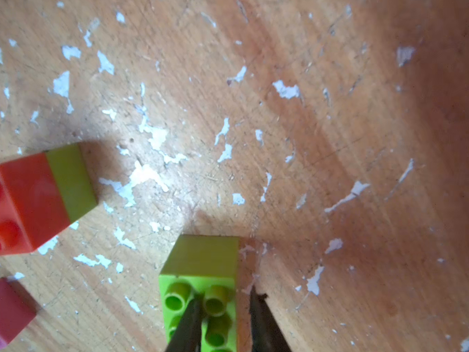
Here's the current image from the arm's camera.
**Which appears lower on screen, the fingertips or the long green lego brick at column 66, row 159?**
the fingertips

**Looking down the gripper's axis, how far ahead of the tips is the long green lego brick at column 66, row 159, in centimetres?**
3.3 cm

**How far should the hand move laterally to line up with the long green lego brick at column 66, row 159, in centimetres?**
7.3 cm left

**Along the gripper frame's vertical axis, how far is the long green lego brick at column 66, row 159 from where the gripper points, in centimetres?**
4.8 cm up

